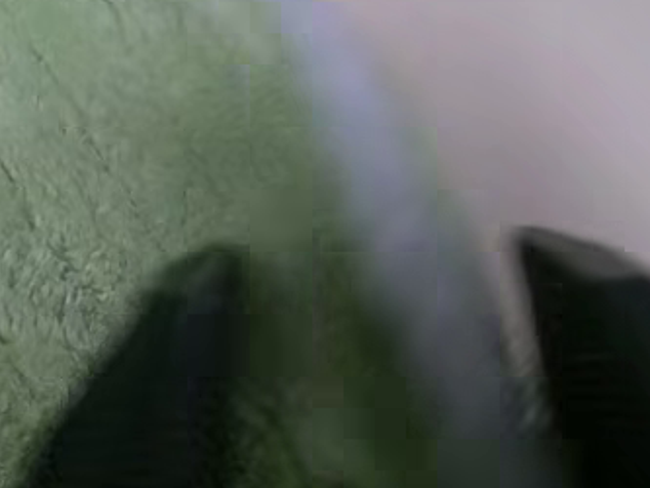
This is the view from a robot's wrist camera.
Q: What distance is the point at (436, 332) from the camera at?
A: 100 millimetres.
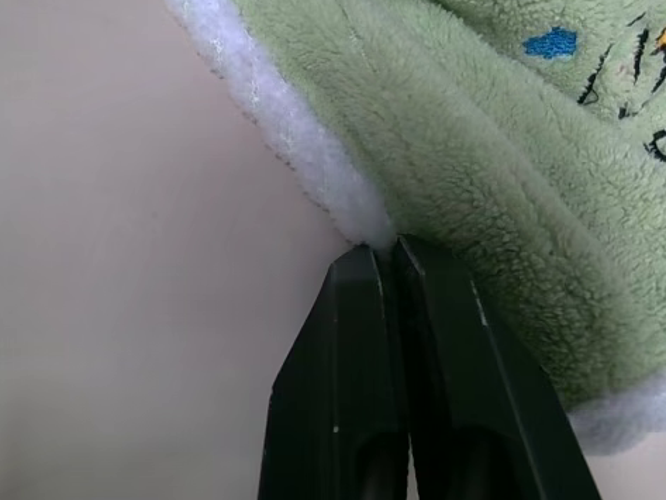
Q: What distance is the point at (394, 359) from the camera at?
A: 67 millimetres.
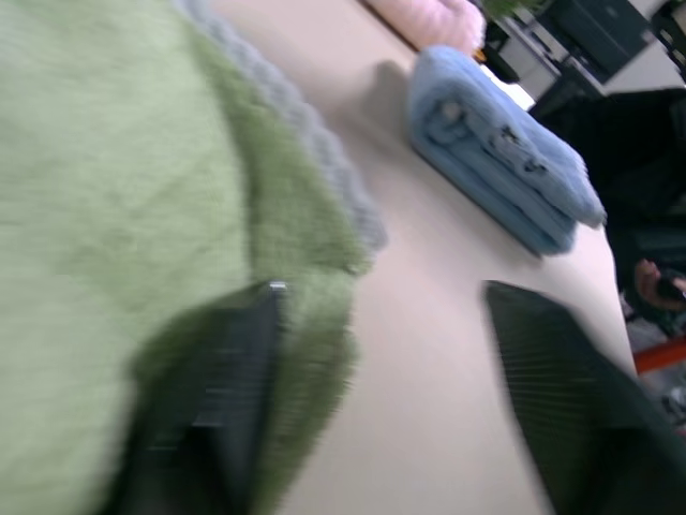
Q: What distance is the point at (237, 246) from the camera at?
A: 107 millimetres.
